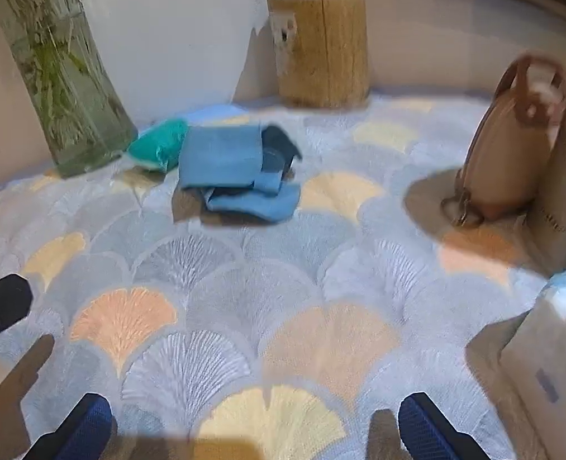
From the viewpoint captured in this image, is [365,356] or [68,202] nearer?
[365,356]

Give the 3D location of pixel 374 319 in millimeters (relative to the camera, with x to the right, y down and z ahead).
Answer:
(41, 38, 143)

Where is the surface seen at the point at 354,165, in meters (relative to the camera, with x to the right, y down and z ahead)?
(0.050, -0.046, 0.235)

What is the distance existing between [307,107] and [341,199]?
14.9 centimetres

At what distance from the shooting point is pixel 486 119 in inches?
6.53

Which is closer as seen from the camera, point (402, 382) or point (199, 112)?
point (402, 382)

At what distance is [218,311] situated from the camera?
0.155m

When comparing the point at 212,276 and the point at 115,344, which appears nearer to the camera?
the point at 115,344

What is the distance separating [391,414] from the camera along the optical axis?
4.35 inches

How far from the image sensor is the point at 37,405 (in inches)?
4.63

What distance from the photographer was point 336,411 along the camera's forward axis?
0.115 meters

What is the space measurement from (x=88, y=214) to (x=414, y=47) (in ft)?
1.339

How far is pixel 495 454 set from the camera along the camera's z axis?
9.0cm

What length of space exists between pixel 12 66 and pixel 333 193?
38.5 cm

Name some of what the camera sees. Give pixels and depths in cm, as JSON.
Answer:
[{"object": "tan bag", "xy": [506, 152], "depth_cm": 16.6}]

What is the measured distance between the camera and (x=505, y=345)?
12.3 cm

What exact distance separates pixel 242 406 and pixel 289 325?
0.136 ft

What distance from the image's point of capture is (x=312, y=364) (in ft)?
0.429
